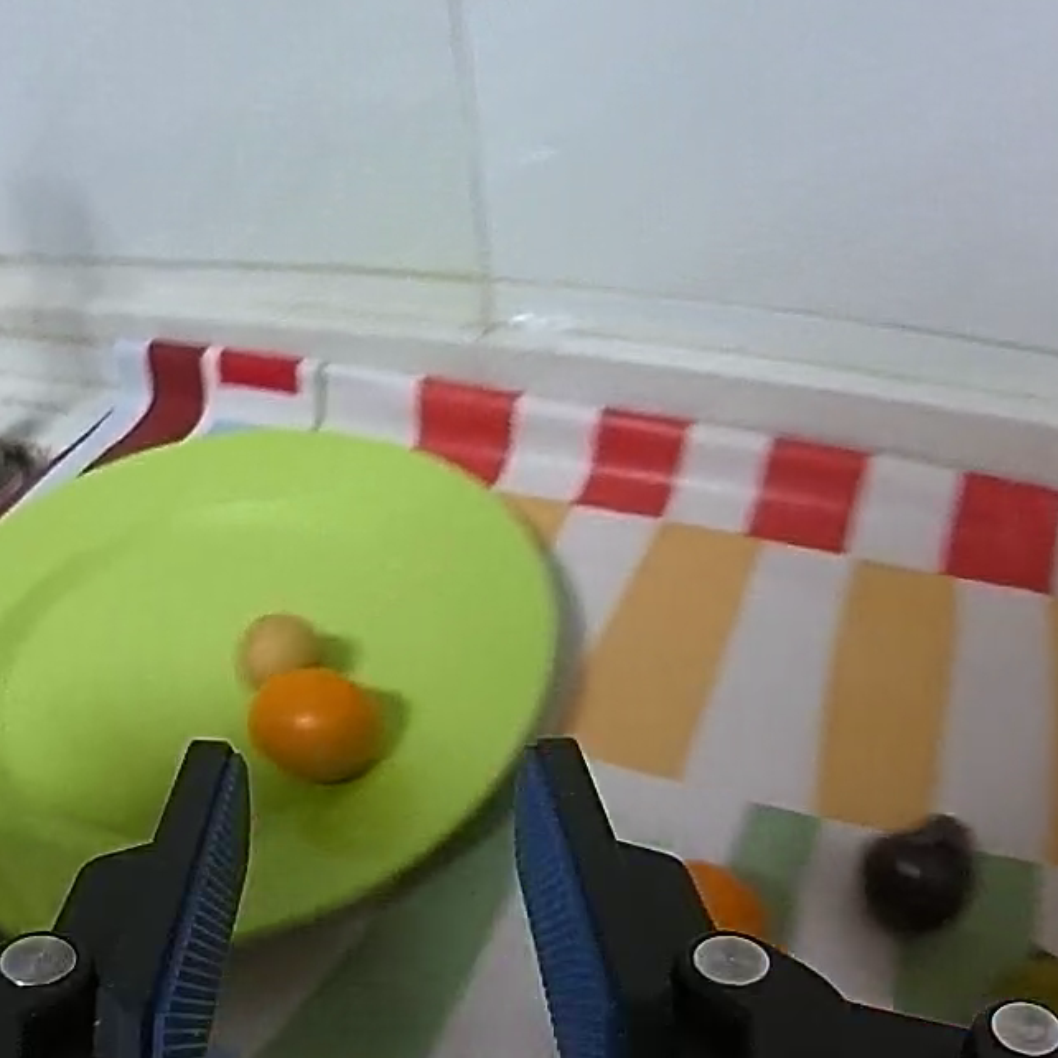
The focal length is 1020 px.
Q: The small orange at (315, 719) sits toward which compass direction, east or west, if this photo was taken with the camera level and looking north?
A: west
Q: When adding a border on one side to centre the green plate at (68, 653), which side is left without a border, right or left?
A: right
